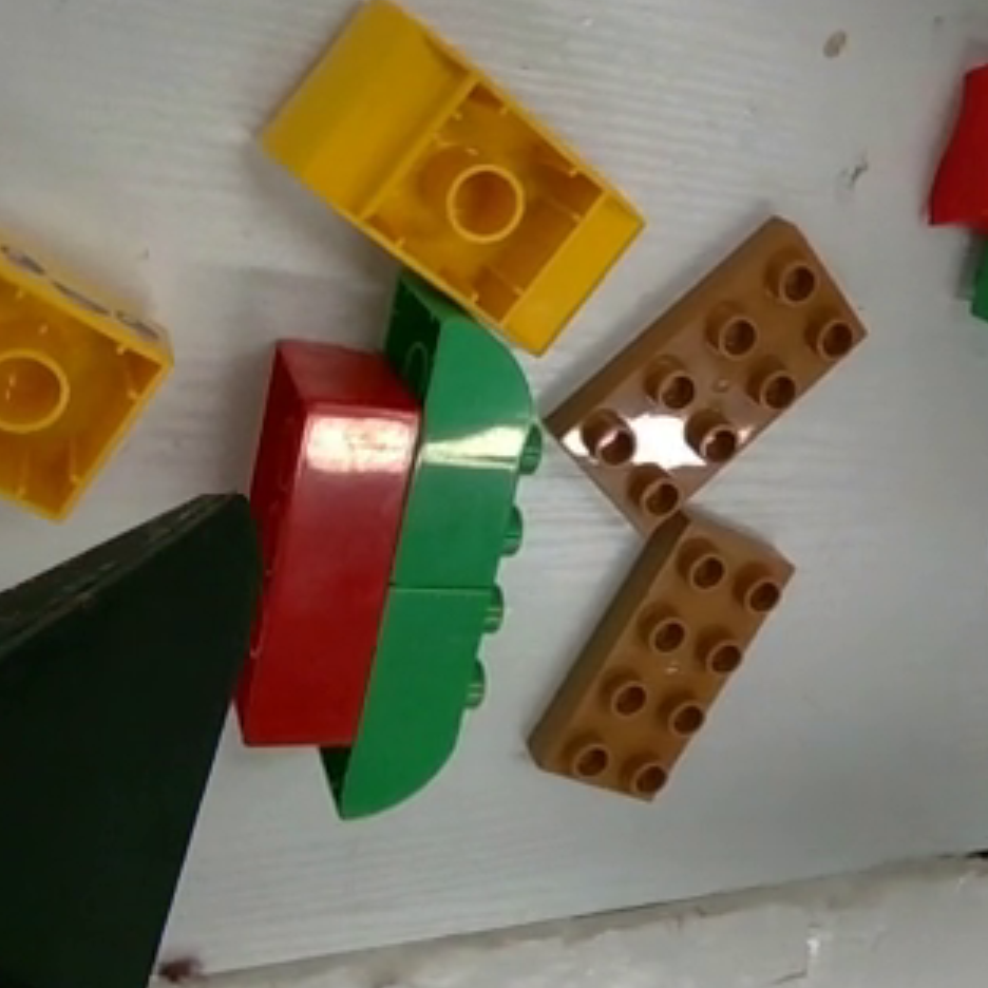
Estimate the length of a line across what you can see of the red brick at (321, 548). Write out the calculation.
True size ≈ 6.8 cm
Edges: (291, 744), (352, 350)
Apparent size = sqrt((352 - 291)^2 + (744 - 350)^2) = 399 px
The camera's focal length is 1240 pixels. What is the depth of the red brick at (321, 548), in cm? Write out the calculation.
Distance from the camera = focal length * true size / apparent size = 1240 * 6.8 / 399 = 21.1 cm
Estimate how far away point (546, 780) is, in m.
0.276
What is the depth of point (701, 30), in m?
0.232
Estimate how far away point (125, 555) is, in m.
0.121
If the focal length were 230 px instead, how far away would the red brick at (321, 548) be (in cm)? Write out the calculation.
Distance from the camera = focal length * true size / apparent size = 230 * 6.8 / 399 = 3.9 cm
